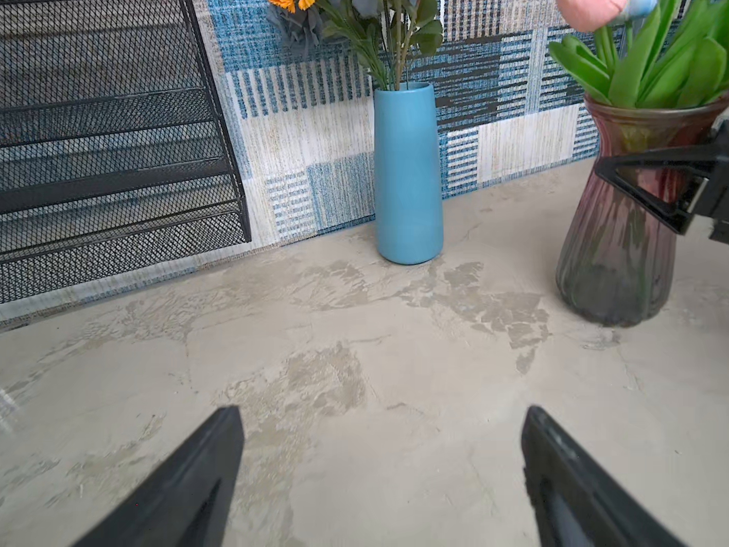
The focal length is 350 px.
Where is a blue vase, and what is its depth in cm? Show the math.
Location: (405, 131)
Opposite edges: (403, 84), (411, 264)
Size in the image = sqrt((411 - 403)**2 + (264 - 84)**2) = 180 px
Real size ~ 21.7 cm
Depth = focal length * real size / size in the image = 350 * 21.7 / 180 = 42.2 cm
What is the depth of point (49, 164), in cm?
43.7
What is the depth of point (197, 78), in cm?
43.5
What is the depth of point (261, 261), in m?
0.537
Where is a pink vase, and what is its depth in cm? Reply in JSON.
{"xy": [619, 249], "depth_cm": 33.1}
